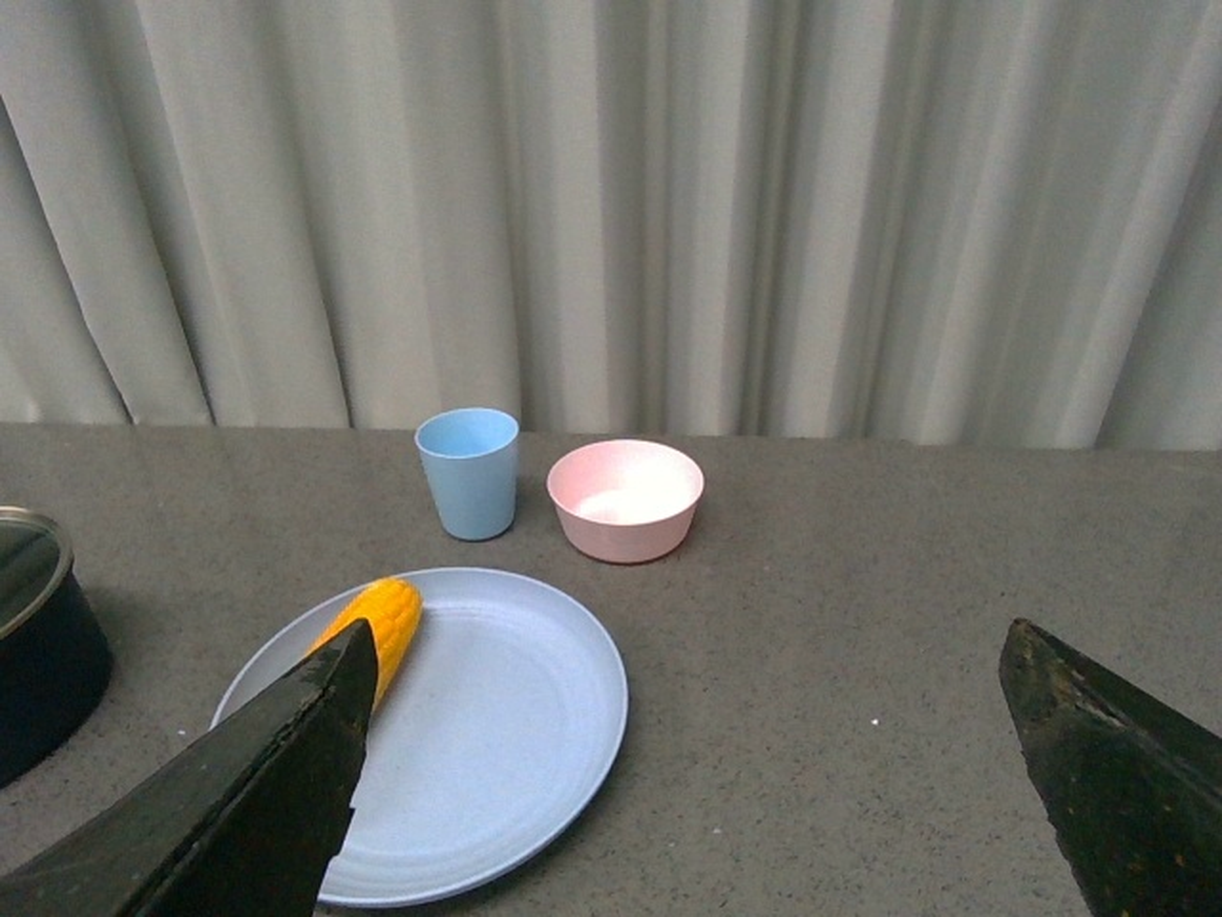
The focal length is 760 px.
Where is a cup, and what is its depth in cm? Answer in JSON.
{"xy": [485, 486], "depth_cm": 56.4}
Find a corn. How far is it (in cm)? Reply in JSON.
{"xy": [388, 602], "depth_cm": 46.9}
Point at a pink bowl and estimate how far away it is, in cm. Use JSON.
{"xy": [625, 495], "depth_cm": 63.6}
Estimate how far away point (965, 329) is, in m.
0.669
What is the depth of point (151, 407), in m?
0.759
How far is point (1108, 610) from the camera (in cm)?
51.0
